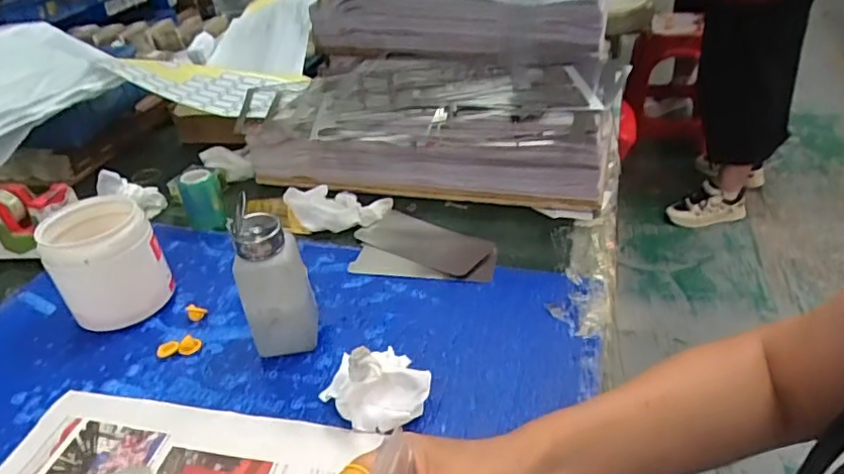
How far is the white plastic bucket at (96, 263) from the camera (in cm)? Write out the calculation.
Opposite edges: (75, 202), (136, 324)
True span ≈ 13.7 cm
Span in pixels = √((136 - 75)² + (324 - 202)²) = 136 px
Focal length ≈ 570 px
Depth = focal length × true span / span in pixels = 570 × 13.7 / 136 = 57.4 cm
